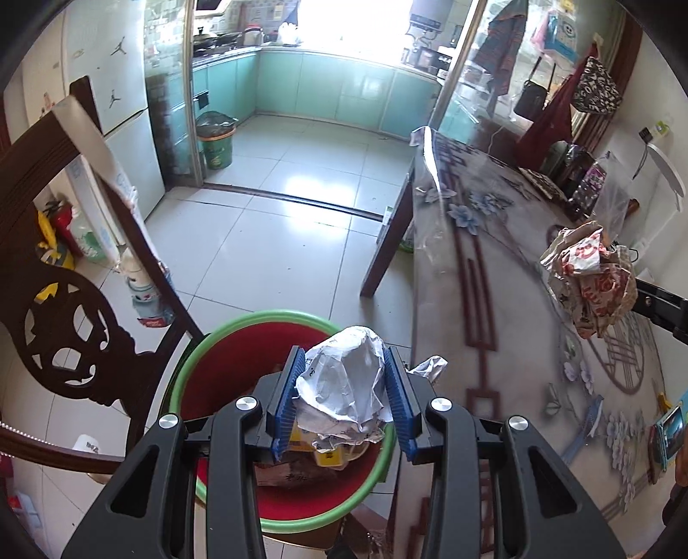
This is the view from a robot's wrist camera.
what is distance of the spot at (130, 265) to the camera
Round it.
approx. 35 cm
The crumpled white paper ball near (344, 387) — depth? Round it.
approx. 10 cm
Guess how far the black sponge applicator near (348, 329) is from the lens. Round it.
I don't see any black sponge applicator in this image.
